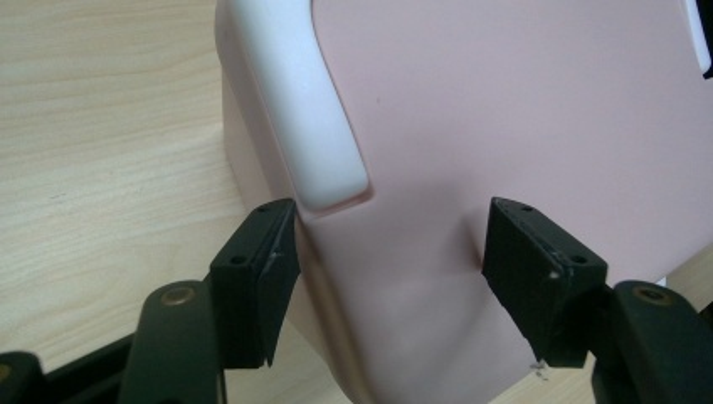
> Camera distance of the white handle located at column 323, row 125 (inches)? Reply in plain English.
Somewhere near 4 inches.
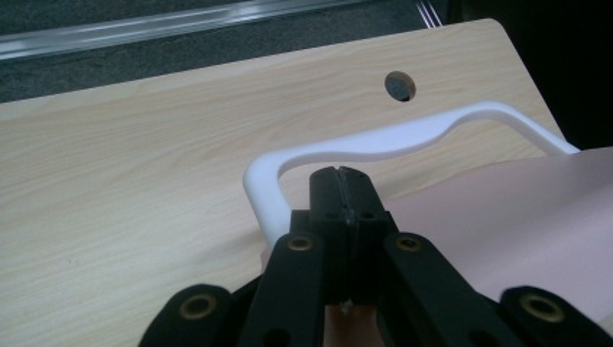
> Camera distance of the white handle located at column 376, row 145 (inches)? Reply in plain English.
Somewhere near 7 inches.
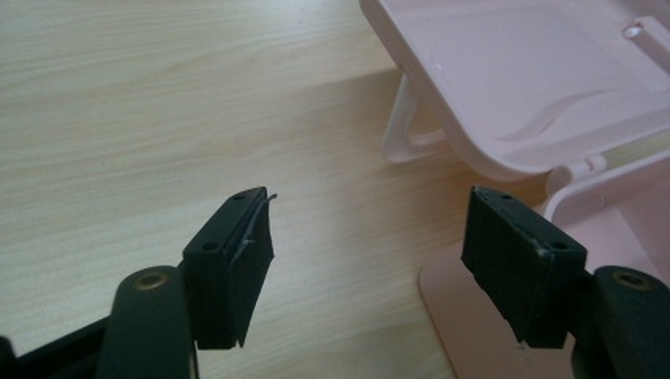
> Camera distance of the box located at column 474, row 332 (inches)? Reply in plain English.
Somewhere near 8 inches.
